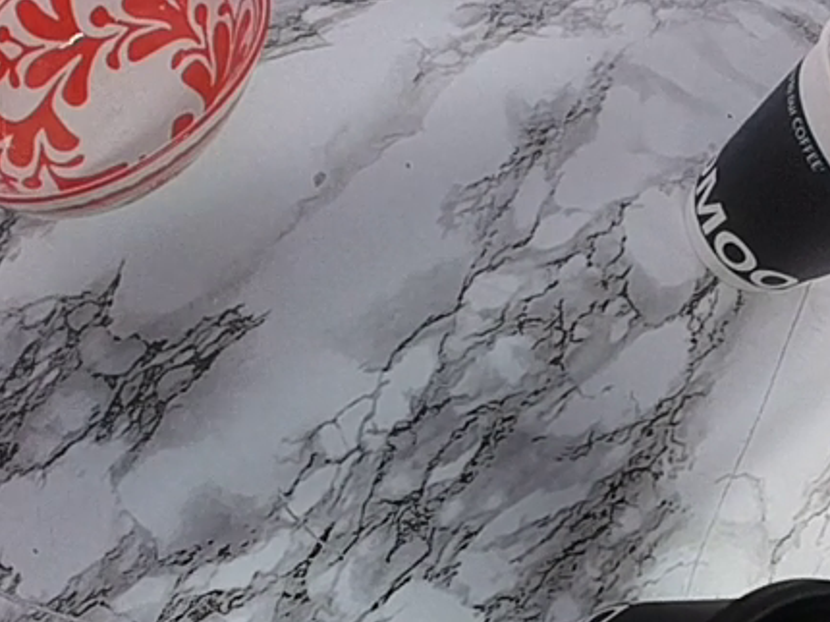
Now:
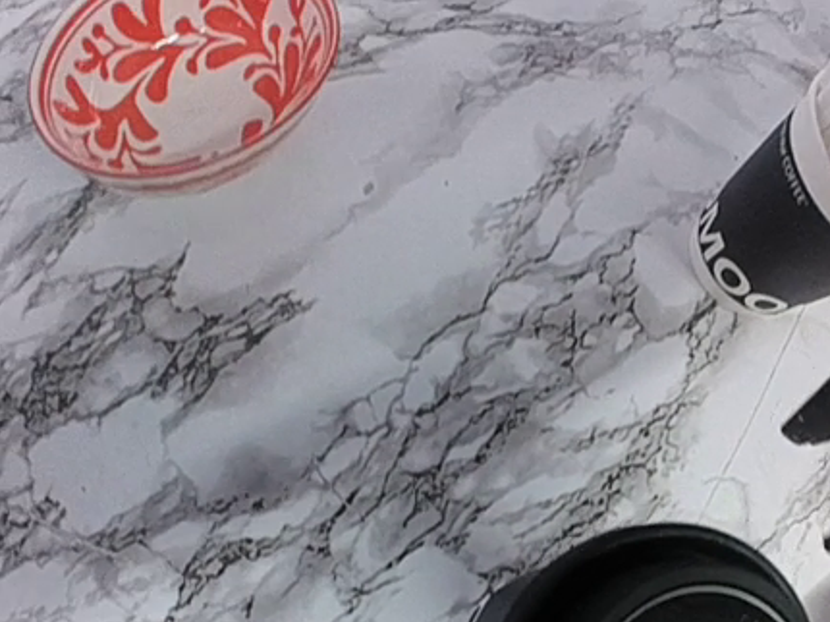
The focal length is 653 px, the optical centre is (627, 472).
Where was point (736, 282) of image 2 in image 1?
[740, 258]
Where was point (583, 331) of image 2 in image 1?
[573, 322]
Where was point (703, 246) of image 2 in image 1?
[701, 218]
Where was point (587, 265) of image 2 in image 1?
[573, 247]
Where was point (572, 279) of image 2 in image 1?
[556, 264]
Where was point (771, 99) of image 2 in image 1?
[763, 50]
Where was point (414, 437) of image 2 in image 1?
[390, 460]
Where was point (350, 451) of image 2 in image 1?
[320, 482]
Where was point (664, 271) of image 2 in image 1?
[659, 247]
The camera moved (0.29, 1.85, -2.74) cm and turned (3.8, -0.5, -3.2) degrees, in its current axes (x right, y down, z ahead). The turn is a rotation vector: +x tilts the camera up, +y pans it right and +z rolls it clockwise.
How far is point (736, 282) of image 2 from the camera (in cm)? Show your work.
In image 1: (740, 258)
Lens distortion: too large to triangulate
Estimated depth ≈ 28.1 cm
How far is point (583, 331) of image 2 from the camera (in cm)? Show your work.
In image 1: (573, 322)
Lens distortion: small
Corrected for the turn = (573, 322) rotated by (-3.8, 0.5, 3.2) degrees = (587, 364)
Shift in y = 364 - 331 = 33 px
Pixels from centre = 364 - 472 = -108 px
Depth = (focal length · move down - pixels from centre · move ahead) / shift = (653 · 1.85 - (-108) · (-2.74)) / 33 = (1208.05 - 295.92) / 33 = 912.13 / 33 = 27.6 cm
